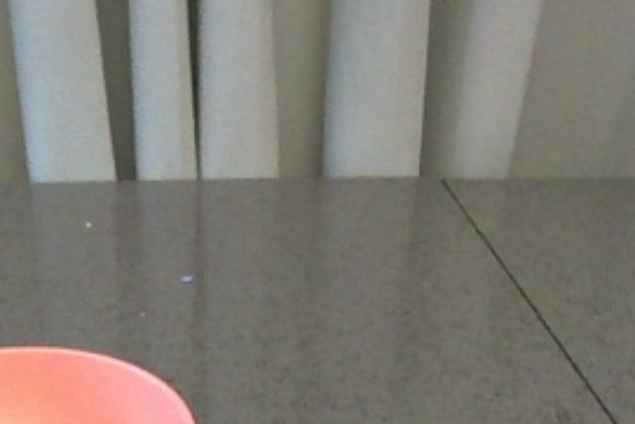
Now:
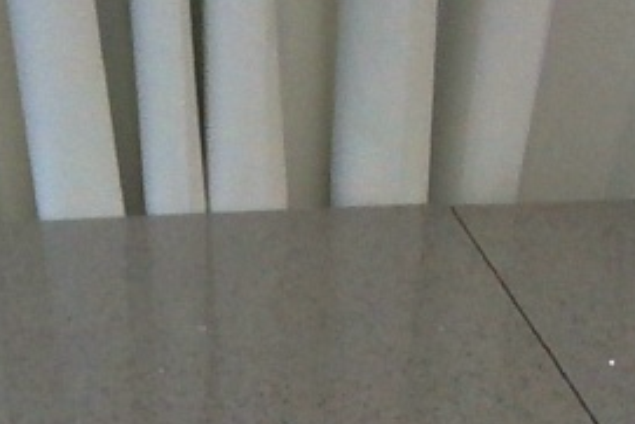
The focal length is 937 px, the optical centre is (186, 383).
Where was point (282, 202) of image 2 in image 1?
[273, 171]
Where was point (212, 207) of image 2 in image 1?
[203, 174]
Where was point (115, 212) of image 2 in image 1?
[106, 176]
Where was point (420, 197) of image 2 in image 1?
[412, 170]
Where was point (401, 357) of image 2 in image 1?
[385, 308]
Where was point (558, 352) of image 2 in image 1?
[543, 308]
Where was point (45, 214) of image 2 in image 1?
[36, 177]
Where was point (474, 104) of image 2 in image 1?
[467, 76]
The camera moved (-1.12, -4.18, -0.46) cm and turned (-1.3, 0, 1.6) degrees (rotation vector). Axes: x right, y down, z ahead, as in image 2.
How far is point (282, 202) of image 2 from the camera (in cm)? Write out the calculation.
In image 1: (273, 171)
Lens distortion: small
With the camera's turn undone = (273, 171) rotated by (1.3, 0, -1.6) degrees = (267, 146)
Parallax in y = 146 − 202 = -56 px
Pixels from centre = 146 − 383 = -237 px
Depth = (focal length × move down − pixels from centre × move ahead) / parallax = (937 × (-4.18) − (-237) × (-0.46)) / (-56) = (-3916.66 − 109.02) / (-56) = -4025.68 / (-56) = 71.9 cm
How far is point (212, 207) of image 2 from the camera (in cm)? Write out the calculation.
In image 1: (203, 174)
Lens distortion: small
With the camera's turn undone = (203, 174) rotated by (1.3, 0, -1.6) degrees = (197, 151)
Parallax in y = 151 − 207 = -56 px
Pixels from centre = 151 − 383 = -232 px
Depth = (focal length × move down − pixels from centre × move ahead) / parallax = (937 × (-4.18) − (-232) × (-0.46)) / (-56) = (-3916.66 − 106.72) / (-56) = -4023.38 / (-56) = 71.8 cm
